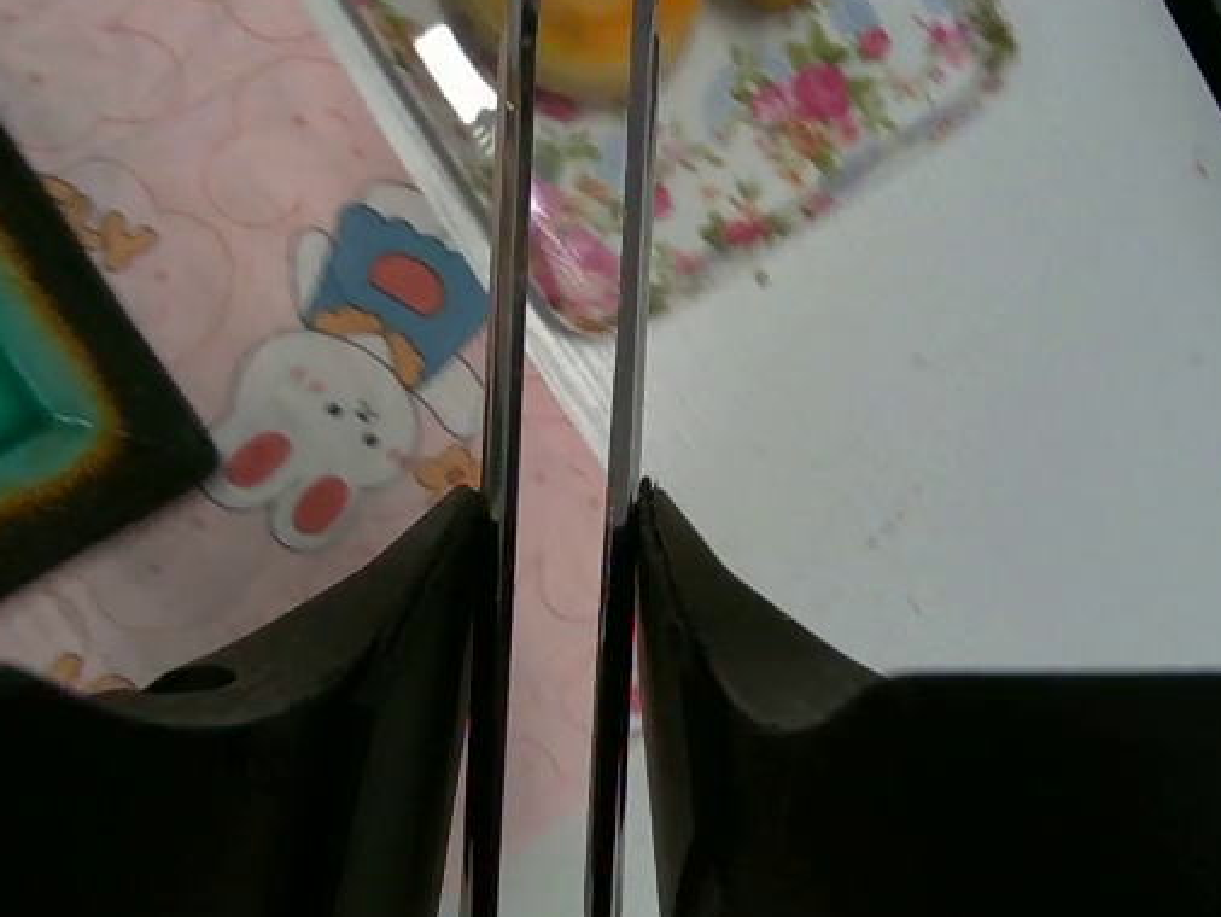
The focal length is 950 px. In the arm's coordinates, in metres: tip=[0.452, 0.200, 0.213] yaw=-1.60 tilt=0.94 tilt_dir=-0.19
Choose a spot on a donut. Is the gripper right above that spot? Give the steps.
Donut: pixel (585, 18)
Spot straight below the gripper: (464, 468)
Gap right in the image ≈ 0.033 m
Gap up in the image ≈ 0.146 m
Image right, in the arm's axes = (cos(yaw), sin(yaw)) = (cos(-1.60), sin(-1.60)) = (-0.029, -1.000)
Image up, in the arm's axes = (-sin(yaw), cos(yaw)) = (1.000, -0.029)
Move = gap right · image right + gap up · image up = 0.033 · (-0.029, -1.000) + 0.146 · (1.000, -0.029) = (0.145, -0.037) m
Goal = tip + move = (0.452, 0.200) + (0.145, -0.037) = (0.597, 0.163) m
Length of the move = √(0.145² + (-0.037)²) = 0.150 m
Lined up (within 0.02 m)? 0.150 ≥ 0.02, so no
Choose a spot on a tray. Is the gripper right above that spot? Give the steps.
Tray: pixel (787, 107)
Spot straight below the gripper: (464, 468)
Gap right in the image ≈ 0.119 m
Gap up in the image ≈ 0.138 m
Image right, in the arm's axes = (cos(yaw), sin(yaw)) = (cos(-1.60), sin(-1.60)) = (-0.029, -1.000)
Image up, in the arm's axes = (-sin(yaw), cos(yaw)) = (1.000, -0.029)
Move = gap right · image right + gap up · image up = 0.119 · (-0.029, -1.000) + 0.138 · (1.000, -0.029) = (0.135, -0.123) m
Goal = tip + move = (0.452, 0.200) + (0.135, -0.123) = (0.587, 0.077) m
Length of the move = √(0.135² + (-0.123)²) = 0.183 m
Lined up (within 0.02 m)? 0.183 ≥ 0.02, so no
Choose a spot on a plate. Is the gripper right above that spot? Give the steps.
Plate: pixel (6, 425)
Spot straight below the gripper: (464, 468)
Gap right in the image ≈ -0.146 m
Gap up in the image ≈ 0.013 m
Image right, in the arm's axes = (cos(yaw), sin(yaw)) = (cos(-1.60), sin(-1.60)) = (-0.029, -1.000)
Image up, in the arm's axes = (-sin(yaw), cos(yaw)) = (1.000, -0.029)
Move = gap right · image right + gap up · image up = -0.146 · (-0.029, -1.000) + 0.013 · (1.000, -0.029) = (0.017, 0.146) m
Goal = tip + move = (0.452, 0.200) + (0.017, 0.146) = (0.469, 0.346) m
Length of the move = √(0.017² + 0.146²) = 0.147 m
Lined up (within 0.02 m)? 0.147 ≥ 0.02, so no
